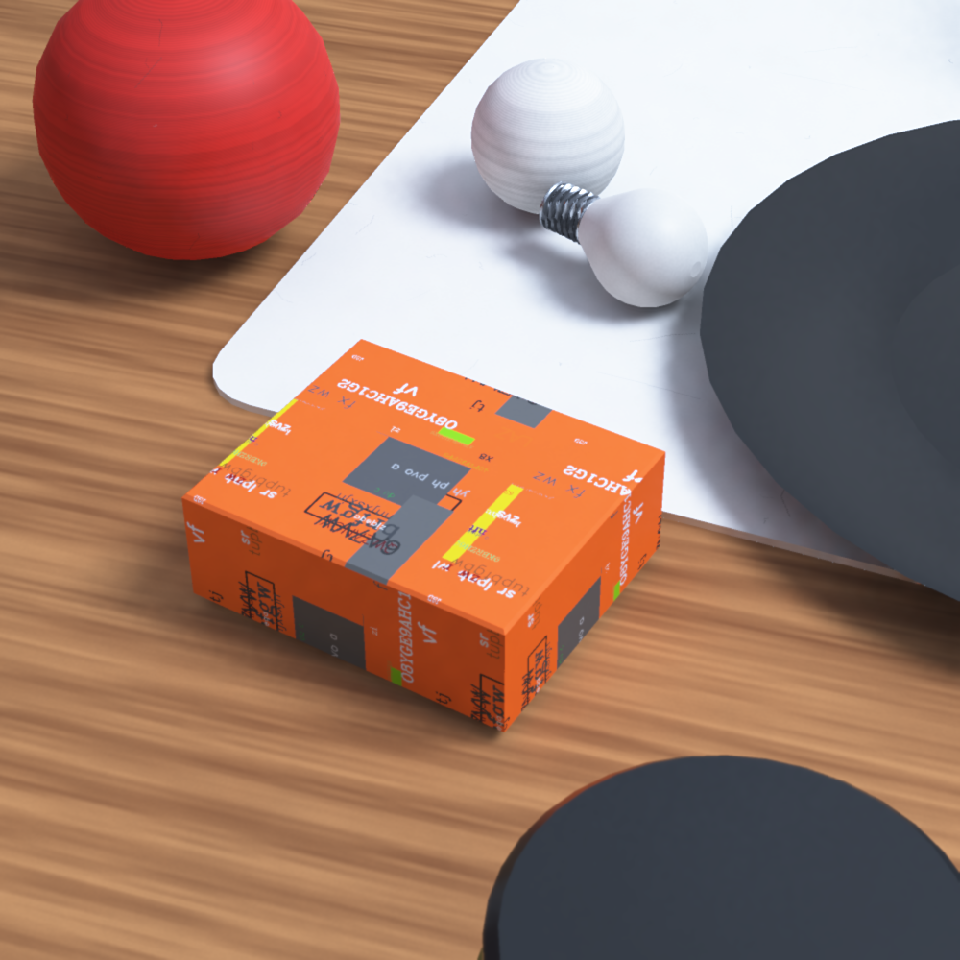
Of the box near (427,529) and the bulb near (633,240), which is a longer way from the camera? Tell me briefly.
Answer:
the bulb
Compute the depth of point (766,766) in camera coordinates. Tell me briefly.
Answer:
Somewhere near 11 inches.
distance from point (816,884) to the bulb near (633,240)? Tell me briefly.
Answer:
Close to 11 inches.
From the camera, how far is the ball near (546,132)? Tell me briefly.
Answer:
Somewhere near 22 inches.
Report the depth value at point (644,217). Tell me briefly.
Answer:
Looks like 21 inches.
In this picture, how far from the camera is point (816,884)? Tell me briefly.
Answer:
Somewhere near 10 inches.
